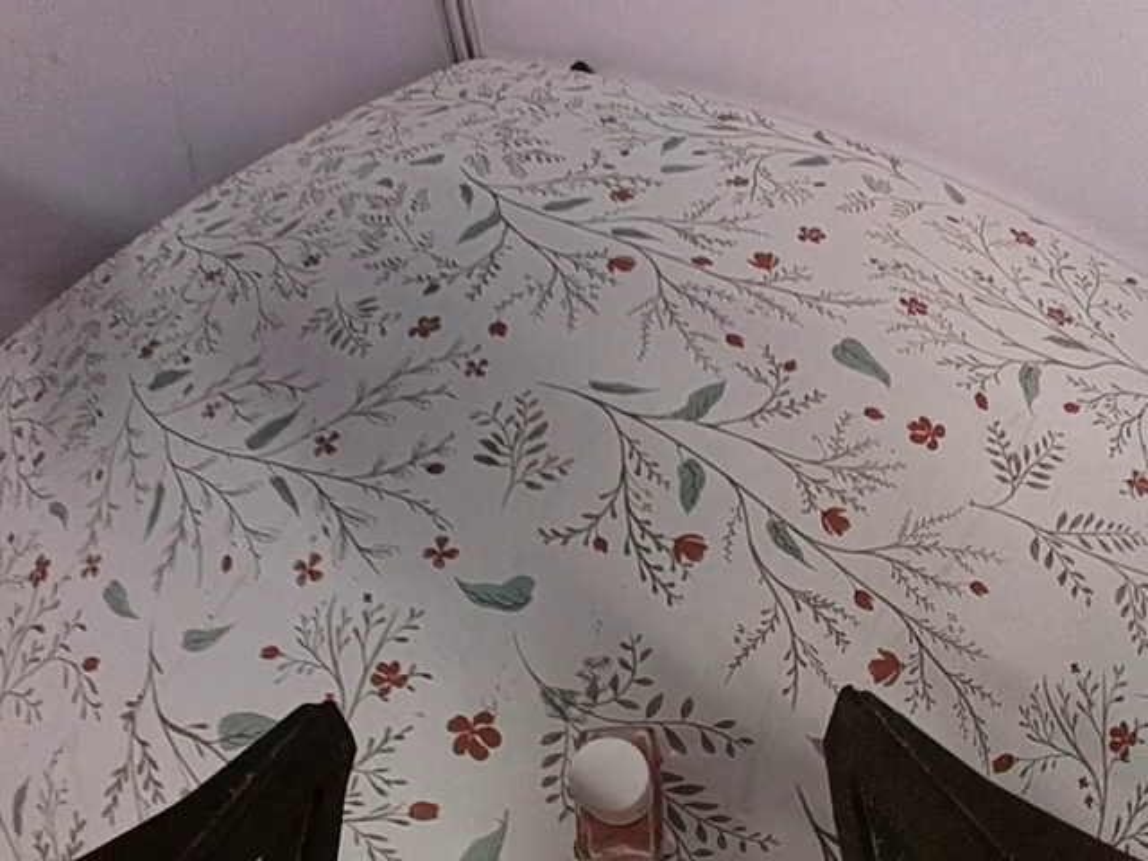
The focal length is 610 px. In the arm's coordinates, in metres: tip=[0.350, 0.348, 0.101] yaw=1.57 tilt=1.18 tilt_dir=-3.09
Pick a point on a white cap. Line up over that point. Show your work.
White cap: pixel (607, 775)
Spot straight below the gripper: (595, 757)
Offset right in the image ≈ 0.002 m
Offset up in the image ≈ -0.004 m
Image right, in the arm's axes = (cos(yaw), sin(yaw)) = (cos(1.57), sin(1.57)) = (0.001, 1.000)
Image up, in the arm's axes = (-sin(yaw), cos(yaw)) = (-1.000, 0.001)
Move = offset right × image right + offset up × image up = 0.002 × (0.001, 1.000) + (-0.004) × (-1.000, 0.001) = (0.004, 0.002) m
Goal = tip + move = (0.350, 0.348) + (0.004, 0.002) = (0.354, 0.350) m
Distance to move = √(0.004² + 0.002²) = 0.004 m
Already lined up (within 0.02 m)? 0.004 < 0.02, so yes
